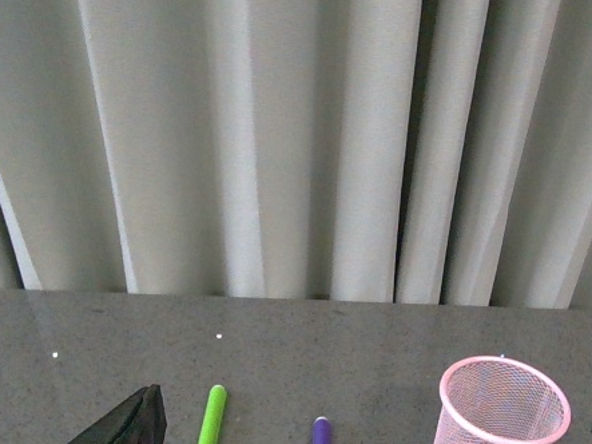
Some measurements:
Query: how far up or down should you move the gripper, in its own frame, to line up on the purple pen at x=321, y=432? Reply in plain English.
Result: 0.262 m down relative to the gripper axis.
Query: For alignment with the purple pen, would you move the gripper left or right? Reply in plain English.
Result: Left, as far as I can tell.
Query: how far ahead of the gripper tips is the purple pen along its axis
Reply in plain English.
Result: Estimated 0.263 m.
